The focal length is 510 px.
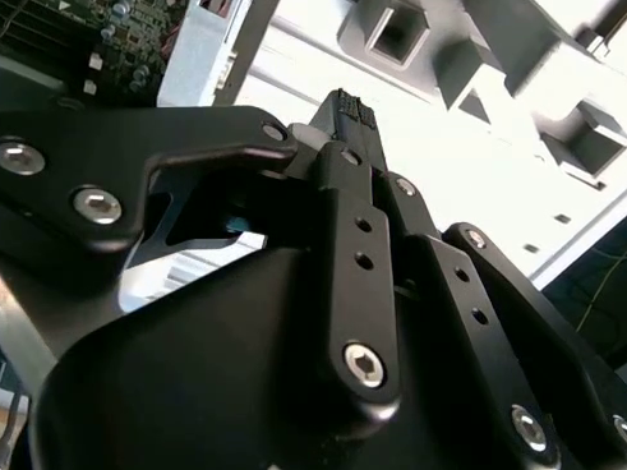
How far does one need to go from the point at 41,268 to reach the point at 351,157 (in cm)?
8.1

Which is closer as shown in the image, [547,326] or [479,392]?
[479,392]

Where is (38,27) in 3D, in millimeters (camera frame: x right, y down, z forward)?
(-182, -138, 325)

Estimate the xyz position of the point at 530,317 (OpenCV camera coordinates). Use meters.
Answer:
(0.047, 0.018, 0.112)

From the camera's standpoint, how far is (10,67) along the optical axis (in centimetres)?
34.0

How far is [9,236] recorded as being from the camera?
2.75 inches

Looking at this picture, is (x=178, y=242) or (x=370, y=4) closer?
(x=178, y=242)

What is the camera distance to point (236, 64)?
13.29 inches

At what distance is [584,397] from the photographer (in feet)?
0.315

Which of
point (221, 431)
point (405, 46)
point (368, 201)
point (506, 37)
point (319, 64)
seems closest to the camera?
point (221, 431)

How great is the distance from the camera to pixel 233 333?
7.3 centimetres

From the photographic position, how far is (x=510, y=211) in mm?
437

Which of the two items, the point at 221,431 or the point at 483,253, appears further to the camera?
the point at 483,253

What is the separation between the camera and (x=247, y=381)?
0.224 ft

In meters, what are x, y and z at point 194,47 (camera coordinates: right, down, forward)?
(-0.043, -0.068, 0.181)

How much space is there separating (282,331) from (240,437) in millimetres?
20

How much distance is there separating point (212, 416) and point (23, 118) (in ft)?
0.187

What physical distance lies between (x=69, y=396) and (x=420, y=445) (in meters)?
0.048

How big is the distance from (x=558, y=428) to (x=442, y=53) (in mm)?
298

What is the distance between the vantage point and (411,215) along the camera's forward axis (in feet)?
0.404

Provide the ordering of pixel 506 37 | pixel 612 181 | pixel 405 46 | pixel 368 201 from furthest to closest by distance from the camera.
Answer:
pixel 612 181, pixel 405 46, pixel 506 37, pixel 368 201

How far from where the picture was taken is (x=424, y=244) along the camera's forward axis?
0.109 m

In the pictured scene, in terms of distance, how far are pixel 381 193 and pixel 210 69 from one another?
9.5cm
